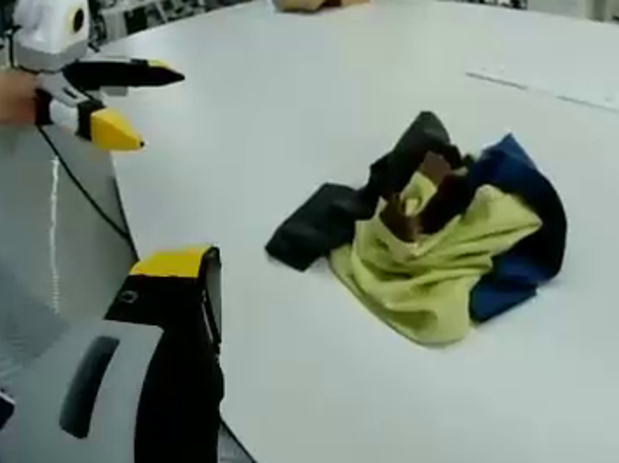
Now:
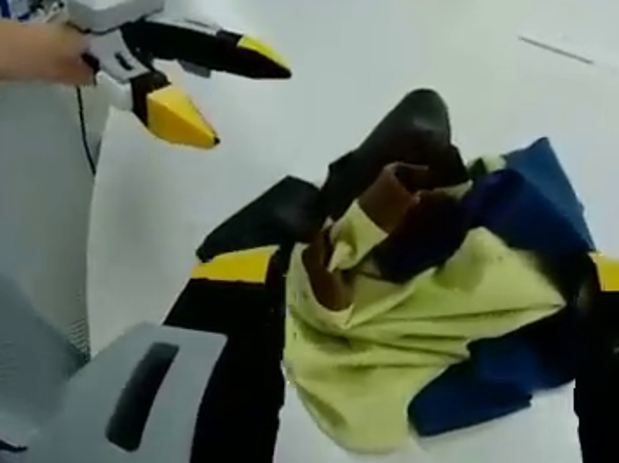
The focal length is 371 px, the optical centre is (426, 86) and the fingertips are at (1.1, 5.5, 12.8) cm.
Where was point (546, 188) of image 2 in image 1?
[519, 157]
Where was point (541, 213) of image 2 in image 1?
[519, 171]
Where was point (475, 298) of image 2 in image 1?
[491, 223]
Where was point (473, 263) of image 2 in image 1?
[485, 204]
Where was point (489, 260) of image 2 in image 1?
[494, 200]
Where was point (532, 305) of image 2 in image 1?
[524, 225]
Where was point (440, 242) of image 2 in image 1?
[458, 201]
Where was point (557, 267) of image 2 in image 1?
[533, 201]
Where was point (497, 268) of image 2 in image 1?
[500, 204]
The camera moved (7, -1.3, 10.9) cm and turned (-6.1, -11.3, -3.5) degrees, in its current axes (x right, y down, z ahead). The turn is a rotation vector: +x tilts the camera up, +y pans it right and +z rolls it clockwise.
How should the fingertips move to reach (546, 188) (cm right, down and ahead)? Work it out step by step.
In image 1: (519, 157)
Lens distortion: small
Without the rotation = (519, 157) rotated by (6.1, 11.3, 3.5) degrees = (596, 128)
Shift in y = 128 − 188 = -60 px
Pixels from centre = 128 − 86 = 42 px
Depth = (focal length × move down − pixels from centre × move ahead) ÷ shift = (371 × (-1.3) − 42 × 10.9) ÷ (-60) = (-482.3 − 457.8) ÷ (-60) = -940.1 ÷ (-60) = 15.7 cm
Right of the camera ≈ 5.4 cm
Down from the camera ≈ 4.6 cm
From the fingertips = (right, down, depth) − fingertips = (5.4, 4.6, 15.7) − (1.1, 5.5, 12.8) = (4.3, -0.9, 2.9) cm
Is that point where the fingertips would close? no
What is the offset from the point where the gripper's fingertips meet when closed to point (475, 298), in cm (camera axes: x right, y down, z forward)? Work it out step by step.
In image 1: (491, 223)
Lens distortion: too large to triangulate
Depth by eye ≈ 13.8 cm
Right of the camera ≈ 2.1 cm
Down from the camera ≈ 9.0 cm
From the fingertips = (right, down, depth) − fingertips = (2.1, 9.0, 13.8) − (1.1, 5.5, 12.8) = (1.0, 3.5, 1.0) cm
Is that point where the fingertips would close? no
